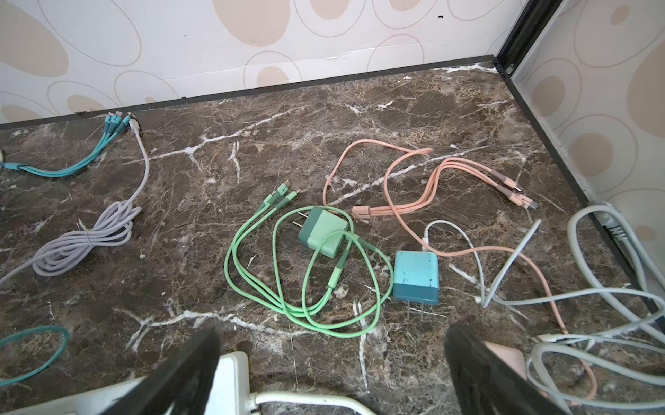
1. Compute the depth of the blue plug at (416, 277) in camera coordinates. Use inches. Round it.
9 in
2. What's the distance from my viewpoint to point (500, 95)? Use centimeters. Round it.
36 cm
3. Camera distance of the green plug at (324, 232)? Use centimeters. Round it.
26 cm
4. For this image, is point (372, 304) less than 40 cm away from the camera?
yes
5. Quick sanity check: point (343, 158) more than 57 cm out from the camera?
no
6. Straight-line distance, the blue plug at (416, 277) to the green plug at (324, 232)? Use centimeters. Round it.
10 cm
